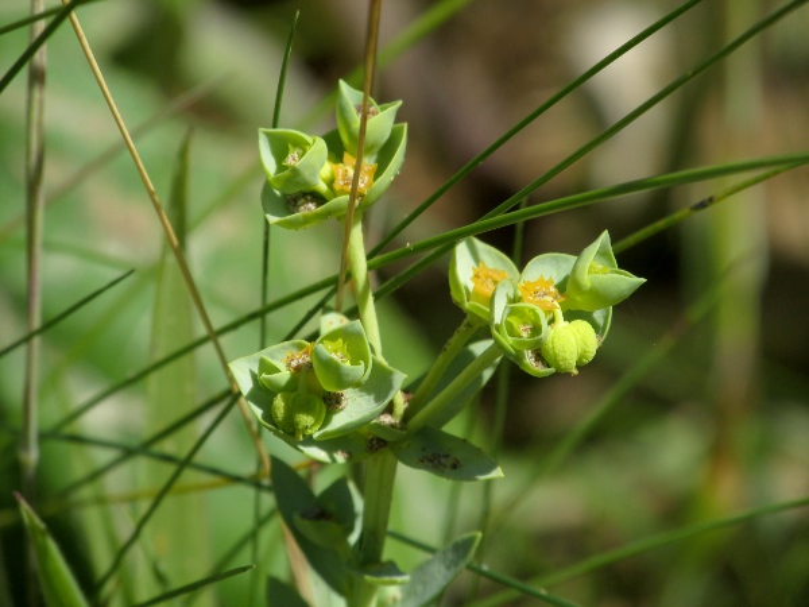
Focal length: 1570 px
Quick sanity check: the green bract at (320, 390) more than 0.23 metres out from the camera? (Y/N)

N

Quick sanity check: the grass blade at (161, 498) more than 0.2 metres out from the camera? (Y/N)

N

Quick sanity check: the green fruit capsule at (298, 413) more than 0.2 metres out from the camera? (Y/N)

N

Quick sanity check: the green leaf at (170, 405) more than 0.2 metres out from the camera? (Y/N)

N

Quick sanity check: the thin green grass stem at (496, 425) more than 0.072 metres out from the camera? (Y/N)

Y

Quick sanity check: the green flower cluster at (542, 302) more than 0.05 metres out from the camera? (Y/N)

Y

